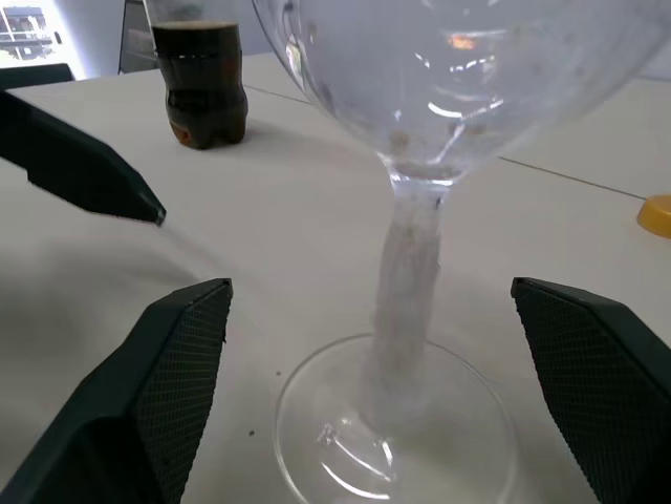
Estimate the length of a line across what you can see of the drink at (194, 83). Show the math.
Physical span: about 5.6 cm
Edge pixels: (166, 88), (241, 77)
Apparent span = sqrt((241 - 166)^2 + (88 - 77)^2) = 76 px
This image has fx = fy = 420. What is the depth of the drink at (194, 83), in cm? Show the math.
Depth = focal length * physical span / apparent span = 420 * 5.6 / 76 = 30.9 cm
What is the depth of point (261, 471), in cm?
11.2
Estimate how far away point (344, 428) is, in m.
0.125
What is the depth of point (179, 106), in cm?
31.3
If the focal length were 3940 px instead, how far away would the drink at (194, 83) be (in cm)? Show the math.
Depth = focal length * physical span / apparent span = 3940 * 5.6 / 76 = 290.3 cm
